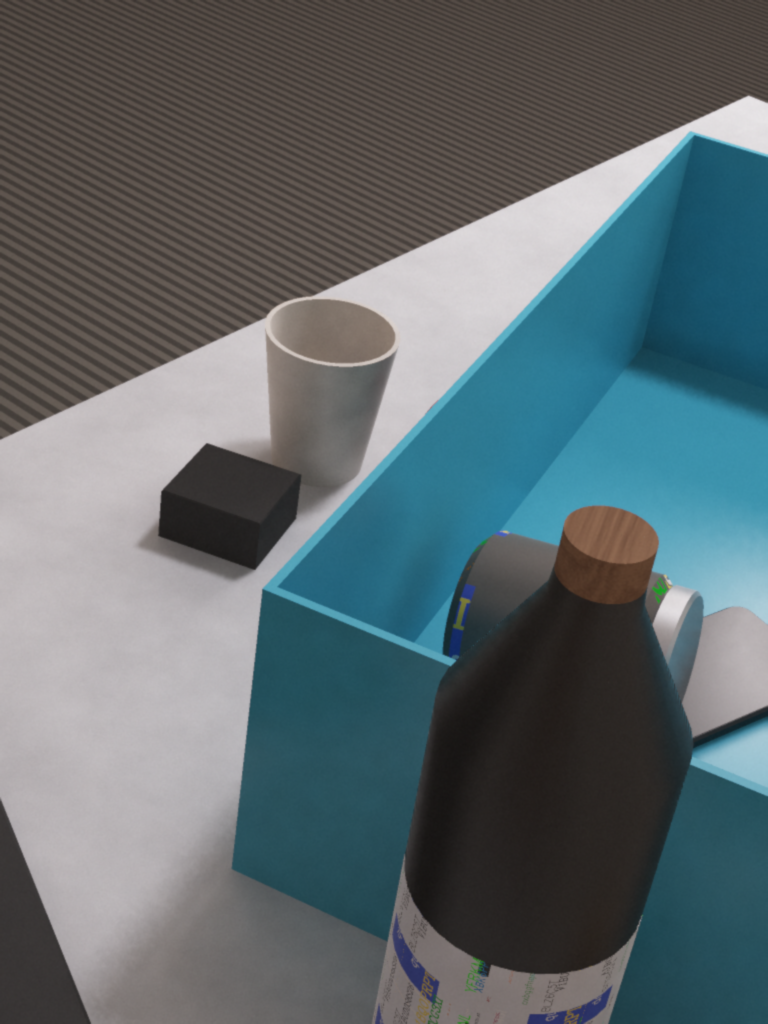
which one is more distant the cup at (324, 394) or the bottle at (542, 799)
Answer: the cup
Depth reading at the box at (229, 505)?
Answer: about 99.6 cm
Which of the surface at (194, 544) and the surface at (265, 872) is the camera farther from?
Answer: the surface at (194, 544)
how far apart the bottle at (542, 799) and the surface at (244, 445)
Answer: about 59.1 cm
